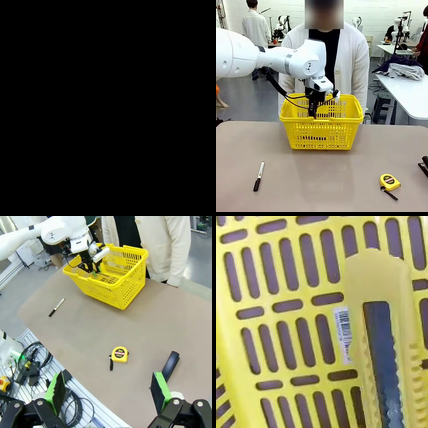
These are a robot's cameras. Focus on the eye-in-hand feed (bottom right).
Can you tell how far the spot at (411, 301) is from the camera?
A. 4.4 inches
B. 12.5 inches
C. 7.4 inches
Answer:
A.
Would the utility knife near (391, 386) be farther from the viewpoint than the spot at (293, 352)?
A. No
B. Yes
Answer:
A.
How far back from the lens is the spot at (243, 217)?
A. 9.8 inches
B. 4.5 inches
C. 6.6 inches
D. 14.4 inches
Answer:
A.
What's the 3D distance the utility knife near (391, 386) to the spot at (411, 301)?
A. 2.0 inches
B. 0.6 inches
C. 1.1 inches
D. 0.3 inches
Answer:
C.
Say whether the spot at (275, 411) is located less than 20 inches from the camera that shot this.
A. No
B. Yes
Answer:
B.
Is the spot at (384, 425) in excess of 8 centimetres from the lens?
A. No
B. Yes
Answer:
B.
